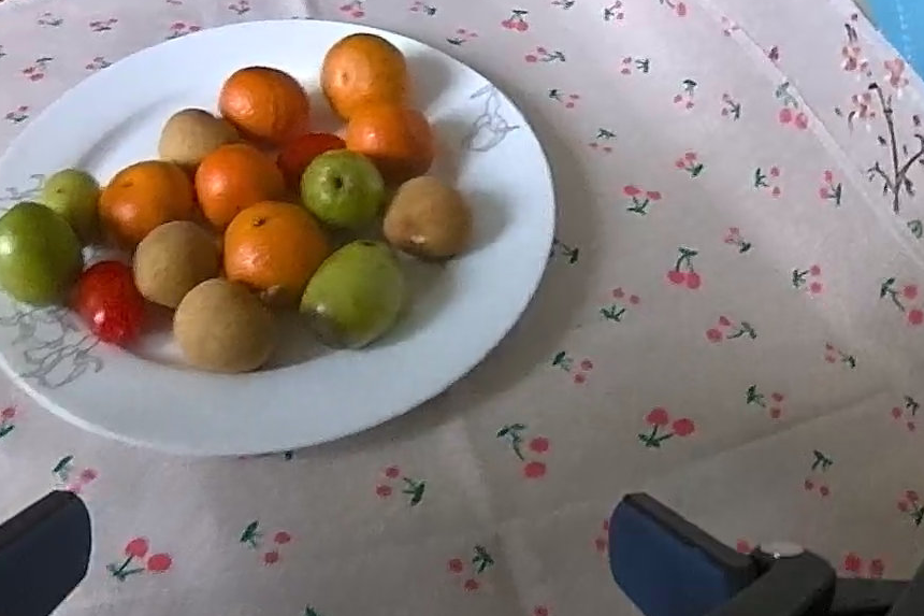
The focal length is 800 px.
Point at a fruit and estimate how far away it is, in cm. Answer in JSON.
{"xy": [225, 329], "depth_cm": 22.5}
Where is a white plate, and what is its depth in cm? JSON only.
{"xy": [314, 392], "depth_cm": 22.7}
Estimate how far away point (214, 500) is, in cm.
21.7
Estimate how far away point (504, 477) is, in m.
0.217
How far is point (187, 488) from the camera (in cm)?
22.0
